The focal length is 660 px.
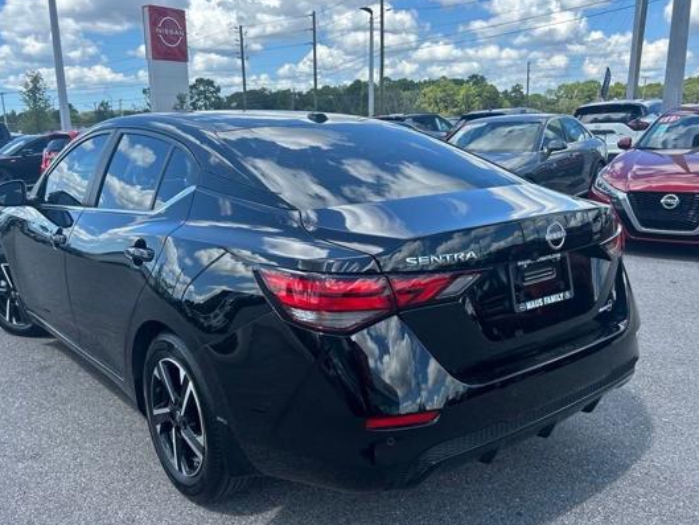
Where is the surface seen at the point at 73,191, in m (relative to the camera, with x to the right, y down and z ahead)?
(-1.69, -0.44, 3.98)

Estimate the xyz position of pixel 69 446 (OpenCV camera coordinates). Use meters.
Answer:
(-1.45, 0.95, 3.33)

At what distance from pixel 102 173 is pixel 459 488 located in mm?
2509

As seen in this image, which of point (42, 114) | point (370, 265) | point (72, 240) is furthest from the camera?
point (42, 114)

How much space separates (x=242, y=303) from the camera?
7.71ft

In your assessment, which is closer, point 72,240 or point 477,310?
point 477,310

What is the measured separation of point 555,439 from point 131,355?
212cm

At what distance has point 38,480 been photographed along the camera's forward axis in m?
3.00

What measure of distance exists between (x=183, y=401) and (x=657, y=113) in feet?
59.0

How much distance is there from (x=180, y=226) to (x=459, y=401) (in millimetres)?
1382

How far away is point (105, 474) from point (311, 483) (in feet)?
4.14

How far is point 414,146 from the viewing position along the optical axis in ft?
11.2

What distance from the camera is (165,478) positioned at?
3009 mm

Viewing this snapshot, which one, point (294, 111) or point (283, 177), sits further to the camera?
point (294, 111)

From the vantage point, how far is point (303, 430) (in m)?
2.24

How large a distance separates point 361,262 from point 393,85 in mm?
79697

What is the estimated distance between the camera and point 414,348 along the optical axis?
2.16 m

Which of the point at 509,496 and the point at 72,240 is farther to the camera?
the point at 72,240

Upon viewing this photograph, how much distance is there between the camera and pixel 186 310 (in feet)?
8.47

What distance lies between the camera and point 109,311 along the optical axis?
3249 millimetres

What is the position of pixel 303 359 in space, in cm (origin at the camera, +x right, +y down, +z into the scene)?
(-15, 32, 218)

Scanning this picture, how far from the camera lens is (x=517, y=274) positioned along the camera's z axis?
2393 millimetres

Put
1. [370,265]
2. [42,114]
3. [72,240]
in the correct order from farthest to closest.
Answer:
[42,114]
[72,240]
[370,265]
